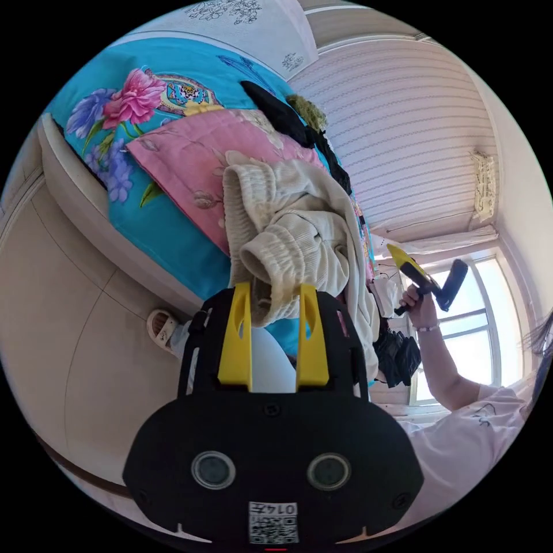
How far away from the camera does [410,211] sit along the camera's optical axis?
1699 millimetres

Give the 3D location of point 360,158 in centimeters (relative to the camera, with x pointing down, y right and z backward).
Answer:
(-147.9, 97.3, -143.9)

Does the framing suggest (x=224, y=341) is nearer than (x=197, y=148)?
Yes

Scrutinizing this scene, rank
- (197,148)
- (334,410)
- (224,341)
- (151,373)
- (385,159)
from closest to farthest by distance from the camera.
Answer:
(334,410), (224,341), (197,148), (151,373), (385,159)

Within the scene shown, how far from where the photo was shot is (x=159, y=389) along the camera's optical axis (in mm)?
493

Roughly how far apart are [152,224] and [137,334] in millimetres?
602

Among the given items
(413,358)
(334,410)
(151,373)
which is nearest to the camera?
(334,410)

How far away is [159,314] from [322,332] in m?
0.712

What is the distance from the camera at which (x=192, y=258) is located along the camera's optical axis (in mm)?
211

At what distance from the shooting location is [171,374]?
1.843ft

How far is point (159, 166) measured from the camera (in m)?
0.131

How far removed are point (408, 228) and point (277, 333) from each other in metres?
2.633

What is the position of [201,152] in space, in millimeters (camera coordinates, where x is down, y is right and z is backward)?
(-182, -109, -168)

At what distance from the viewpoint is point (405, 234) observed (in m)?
1.951

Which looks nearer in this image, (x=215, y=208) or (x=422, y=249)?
(x=215, y=208)

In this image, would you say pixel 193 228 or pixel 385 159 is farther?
pixel 385 159

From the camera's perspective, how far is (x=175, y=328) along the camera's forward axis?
0.563 metres

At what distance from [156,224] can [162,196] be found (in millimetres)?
37

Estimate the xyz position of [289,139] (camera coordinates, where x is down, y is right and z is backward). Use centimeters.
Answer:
(-51.3, 3.6, -44.4)

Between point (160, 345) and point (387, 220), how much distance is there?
2848 mm

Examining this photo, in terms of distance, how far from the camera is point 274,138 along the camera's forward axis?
33.9 centimetres

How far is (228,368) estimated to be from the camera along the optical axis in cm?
6.3

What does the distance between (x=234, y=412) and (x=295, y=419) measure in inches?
0.82
